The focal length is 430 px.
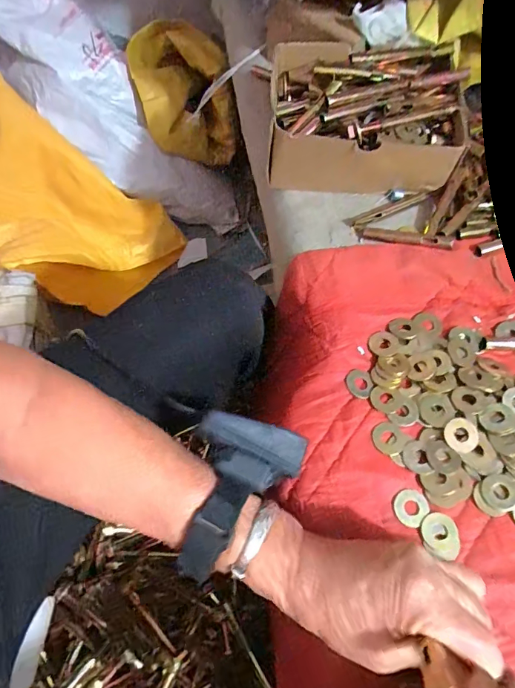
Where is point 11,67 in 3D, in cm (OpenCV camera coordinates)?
(-52.8, -59.3, 92.8)

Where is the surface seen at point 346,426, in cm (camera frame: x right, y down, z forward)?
(6.9, 6.3, 33.2)

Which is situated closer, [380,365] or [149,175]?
[380,365]

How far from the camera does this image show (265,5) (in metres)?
0.652

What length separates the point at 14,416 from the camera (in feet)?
0.759

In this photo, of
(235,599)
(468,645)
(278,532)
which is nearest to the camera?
(468,645)

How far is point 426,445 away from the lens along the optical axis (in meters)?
0.322

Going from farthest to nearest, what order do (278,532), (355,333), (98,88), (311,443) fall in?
(98,88) → (355,333) → (311,443) → (278,532)

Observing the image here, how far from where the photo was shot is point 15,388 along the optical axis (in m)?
0.233

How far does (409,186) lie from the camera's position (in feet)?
1.490

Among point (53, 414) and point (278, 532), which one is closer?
point (53, 414)

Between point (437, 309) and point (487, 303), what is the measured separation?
4.7cm

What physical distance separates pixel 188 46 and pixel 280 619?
1139 millimetres

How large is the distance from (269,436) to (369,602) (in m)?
0.105

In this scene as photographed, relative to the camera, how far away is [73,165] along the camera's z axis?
889 millimetres

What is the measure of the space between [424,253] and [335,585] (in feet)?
0.997

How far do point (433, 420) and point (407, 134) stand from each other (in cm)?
28.7

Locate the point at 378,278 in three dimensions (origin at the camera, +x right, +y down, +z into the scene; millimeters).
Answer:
(113, -61, 402)

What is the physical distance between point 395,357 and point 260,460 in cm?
15.8

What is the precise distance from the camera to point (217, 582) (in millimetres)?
444

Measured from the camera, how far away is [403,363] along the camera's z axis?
1.164ft

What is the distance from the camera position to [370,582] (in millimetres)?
237

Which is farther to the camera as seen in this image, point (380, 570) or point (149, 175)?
point (149, 175)
